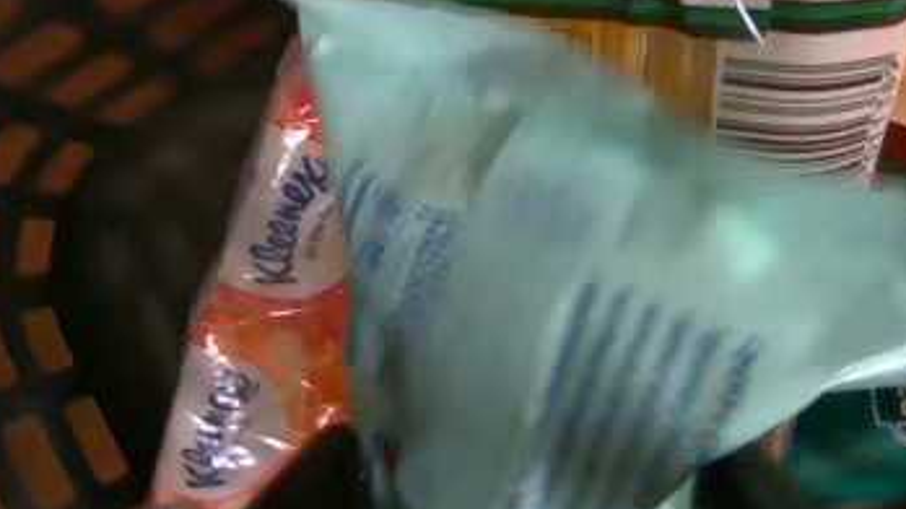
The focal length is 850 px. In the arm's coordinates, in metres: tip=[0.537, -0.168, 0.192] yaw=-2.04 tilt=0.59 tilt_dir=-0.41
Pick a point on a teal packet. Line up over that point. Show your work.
Teal packet: pixel (546, 367)
Where the gripper would land: (542, 469)
Offset right in the image ~ 0.001 m
Offset up in the image ~ 0.013 m
Image right, in the arm's axes = (cos(yaw), sin(yaw)) = (cos(-2.04), sin(-2.04)) = (-0.452, -0.892)
Image up, in the arm's axes = (-sin(yaw), cos(yaw)) = (0.892, -0.452)
Move = offset right * image right + offset up * image up = 0.001 * (-0.452, -0.892) + 0.013 * (0.892, -0.452) = (0.011, -0.007) m
Target = tip + move = (0.537, -0.168) + (0.011, -0.007) = (0.548, -0.175) m
Distance to move = sqrt(0.011**2 + (-0.007)**2) = 0.013 m
Lined up to begin with (within 0.02 m)? 0.013 < 0.02, so yes
